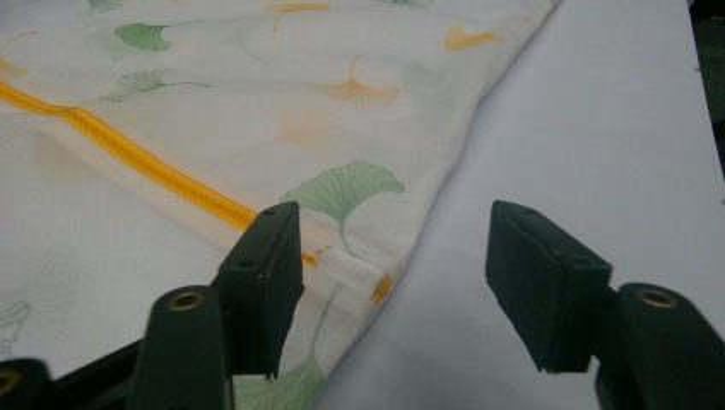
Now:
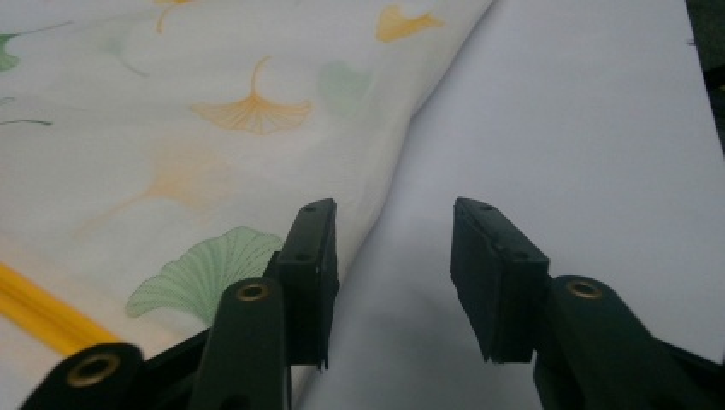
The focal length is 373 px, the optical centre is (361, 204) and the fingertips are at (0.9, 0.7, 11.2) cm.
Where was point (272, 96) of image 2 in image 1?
[367, 82]
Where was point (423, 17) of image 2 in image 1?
[484, 34]
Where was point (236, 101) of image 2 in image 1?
[339, 84]
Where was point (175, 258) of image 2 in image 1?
[308, 179]
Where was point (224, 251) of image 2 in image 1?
[347, 177]
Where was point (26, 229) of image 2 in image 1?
[197, 155]
